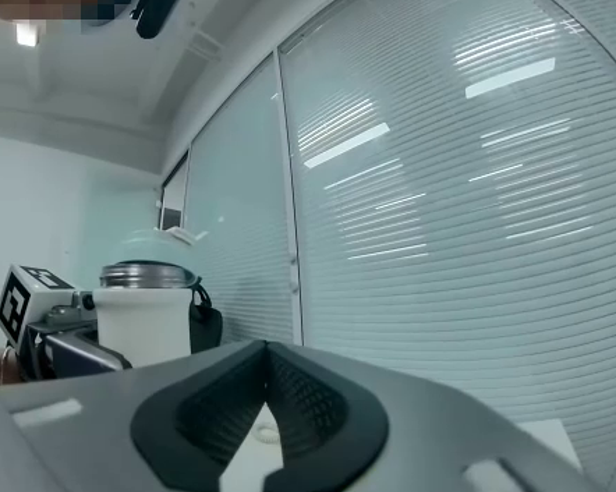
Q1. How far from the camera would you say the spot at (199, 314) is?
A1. I'd estimate 67.6 cm.

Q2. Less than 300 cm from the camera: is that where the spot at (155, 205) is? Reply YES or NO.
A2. YES

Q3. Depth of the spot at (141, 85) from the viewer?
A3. The camera is 164.8 cm from the spot at (141, 85).

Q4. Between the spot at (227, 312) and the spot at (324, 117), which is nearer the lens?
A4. The spot at (324, 117) is nearer.

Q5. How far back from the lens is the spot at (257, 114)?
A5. The camera is 95.1 cm from the spot at (257, 114).

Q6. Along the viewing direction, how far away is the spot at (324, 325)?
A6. Depth: 60.6 cm.

